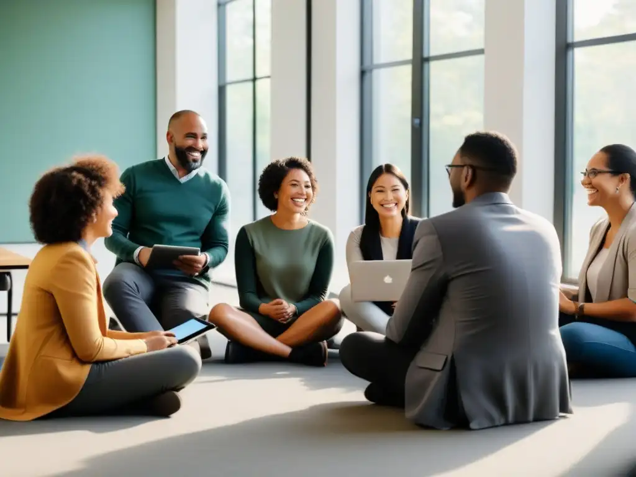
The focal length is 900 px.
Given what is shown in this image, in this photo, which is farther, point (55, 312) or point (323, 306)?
point (323, 306)

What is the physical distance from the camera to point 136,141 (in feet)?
40.1

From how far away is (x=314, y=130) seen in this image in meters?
8.91

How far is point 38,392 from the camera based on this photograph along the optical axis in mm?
3582

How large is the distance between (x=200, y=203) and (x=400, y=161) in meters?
3.21

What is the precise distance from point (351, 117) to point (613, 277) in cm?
438

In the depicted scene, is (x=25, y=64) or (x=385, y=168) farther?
(x=25, y=64)

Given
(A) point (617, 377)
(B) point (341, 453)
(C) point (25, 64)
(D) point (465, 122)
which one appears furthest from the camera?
(C) point (25, 64)

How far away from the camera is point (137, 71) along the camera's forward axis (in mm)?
12188

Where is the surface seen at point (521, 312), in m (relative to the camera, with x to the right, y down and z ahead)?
(0.78, 0.28, 3.46)

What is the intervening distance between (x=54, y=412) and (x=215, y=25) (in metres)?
9.08

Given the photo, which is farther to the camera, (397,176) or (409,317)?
(397,176)

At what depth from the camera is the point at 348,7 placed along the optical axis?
8.57 meters

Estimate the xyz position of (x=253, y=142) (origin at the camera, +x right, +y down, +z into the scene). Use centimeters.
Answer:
(-80, -118, 1109)

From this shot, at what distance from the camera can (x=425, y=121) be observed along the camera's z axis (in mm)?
7895

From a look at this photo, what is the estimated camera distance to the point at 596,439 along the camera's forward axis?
11.3ft

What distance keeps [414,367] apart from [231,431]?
768 mm

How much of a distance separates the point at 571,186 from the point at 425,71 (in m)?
1.93

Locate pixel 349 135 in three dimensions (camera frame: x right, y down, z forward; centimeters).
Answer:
(31, -100, 871)

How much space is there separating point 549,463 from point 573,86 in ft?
13.0

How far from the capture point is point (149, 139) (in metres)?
12.3

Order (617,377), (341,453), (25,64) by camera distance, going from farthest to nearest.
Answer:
1. (25,64)
2. (617,377)
3. (341,453)

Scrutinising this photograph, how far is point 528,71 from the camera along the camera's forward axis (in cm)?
626
